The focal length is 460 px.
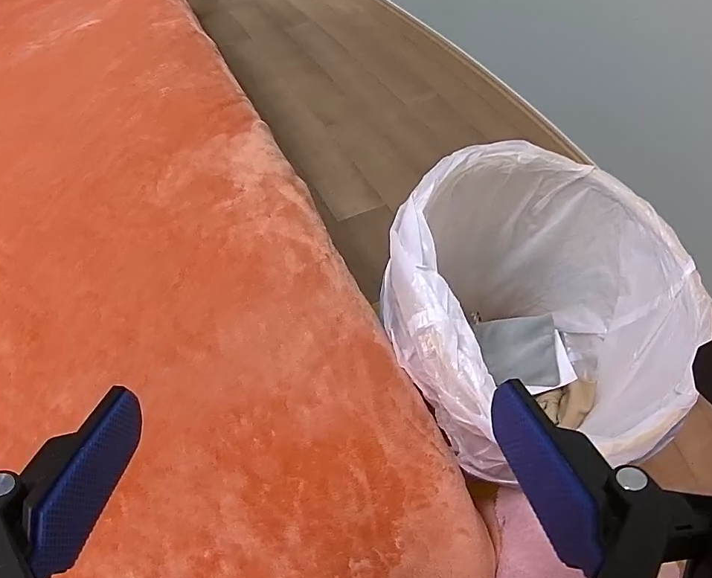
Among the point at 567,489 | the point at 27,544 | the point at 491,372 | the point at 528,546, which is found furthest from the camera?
the point at 491,372

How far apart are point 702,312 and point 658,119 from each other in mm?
715

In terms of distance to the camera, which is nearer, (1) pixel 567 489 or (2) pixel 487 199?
(1) pixel 567 489

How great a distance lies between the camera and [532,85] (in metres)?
1.057

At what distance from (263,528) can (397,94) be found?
1201mm

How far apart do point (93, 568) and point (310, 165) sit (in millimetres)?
969

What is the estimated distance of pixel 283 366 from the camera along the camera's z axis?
285mm

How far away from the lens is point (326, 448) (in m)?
0.259

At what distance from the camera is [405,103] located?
118.5 cm

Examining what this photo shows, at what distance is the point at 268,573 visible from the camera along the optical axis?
0.715 ft

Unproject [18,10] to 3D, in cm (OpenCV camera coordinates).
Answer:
(-74.4, -61.7, 67.0)

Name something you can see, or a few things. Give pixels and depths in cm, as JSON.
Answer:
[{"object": "orange plush blanket", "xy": [30, 256], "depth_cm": 32.8}]

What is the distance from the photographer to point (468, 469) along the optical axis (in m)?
0.279

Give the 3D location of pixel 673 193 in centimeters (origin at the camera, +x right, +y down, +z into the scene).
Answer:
(70.0, -19.0, 80.9)

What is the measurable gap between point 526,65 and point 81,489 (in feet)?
4.113

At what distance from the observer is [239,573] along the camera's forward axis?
0.217m

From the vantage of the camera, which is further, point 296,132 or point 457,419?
point 296,132

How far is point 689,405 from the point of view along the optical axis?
238 mm
